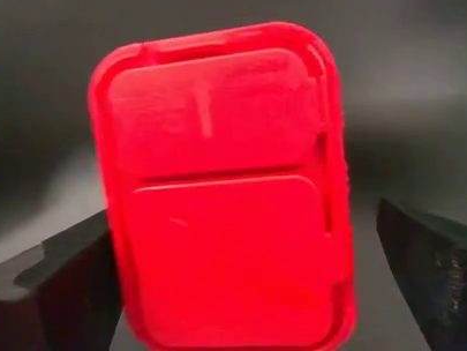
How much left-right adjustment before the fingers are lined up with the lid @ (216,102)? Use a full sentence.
Laterally, the lid @ (216,102) lies away from the gripper tips by 1.2 cm to the left.
